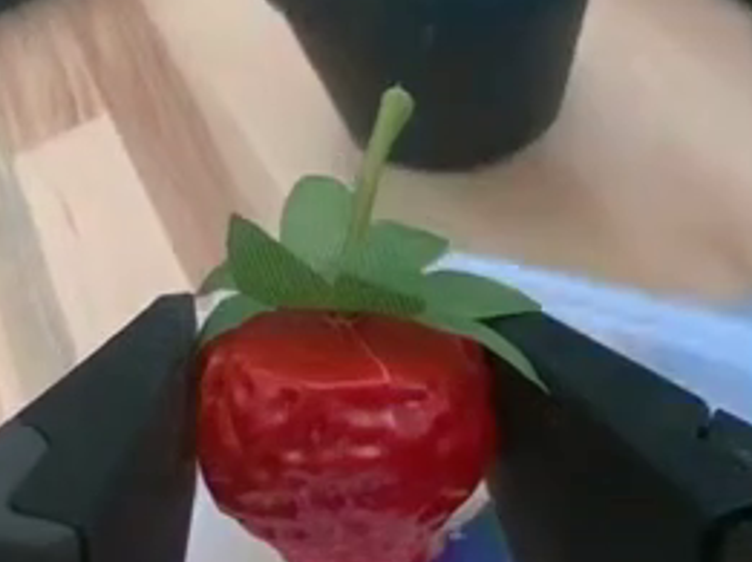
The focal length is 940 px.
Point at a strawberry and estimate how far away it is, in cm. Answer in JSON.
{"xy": [347, 430], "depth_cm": 8.6}
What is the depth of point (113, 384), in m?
0.08
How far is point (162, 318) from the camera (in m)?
0.10
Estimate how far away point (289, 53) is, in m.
0.39
